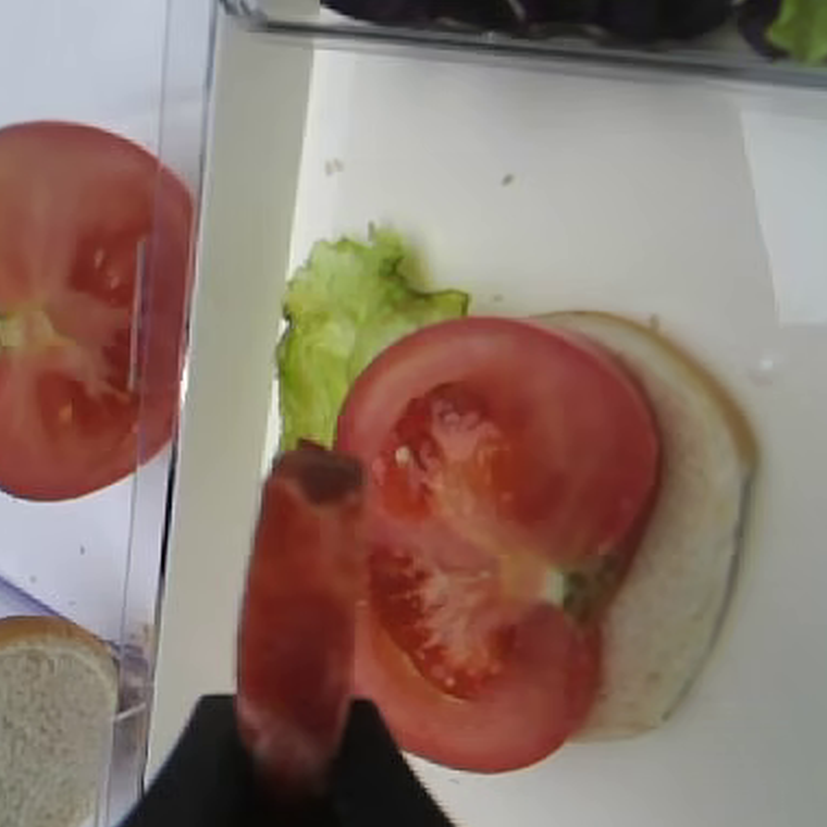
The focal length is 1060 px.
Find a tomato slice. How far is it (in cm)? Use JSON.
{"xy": [505, 438], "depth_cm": 19.8}
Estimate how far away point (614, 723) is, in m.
0.213
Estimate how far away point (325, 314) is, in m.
0.245
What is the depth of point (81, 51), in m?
0.301
